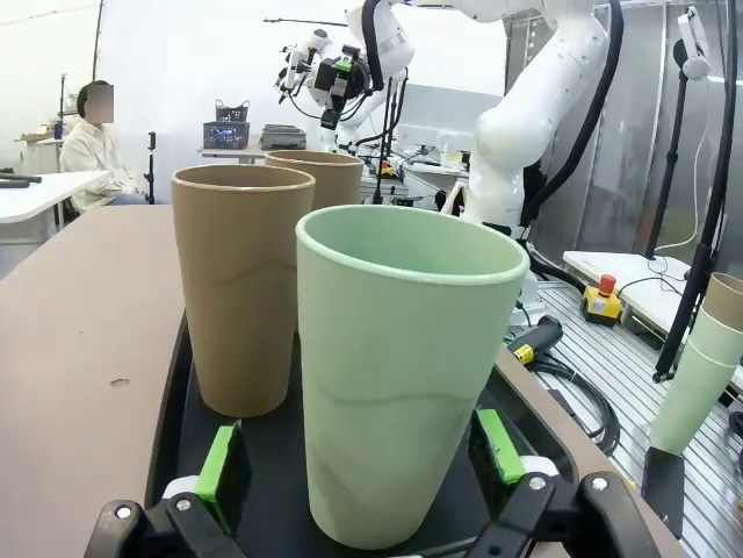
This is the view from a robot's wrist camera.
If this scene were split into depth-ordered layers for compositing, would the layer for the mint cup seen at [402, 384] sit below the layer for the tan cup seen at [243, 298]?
no
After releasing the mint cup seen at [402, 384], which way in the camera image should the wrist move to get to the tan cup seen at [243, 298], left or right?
left
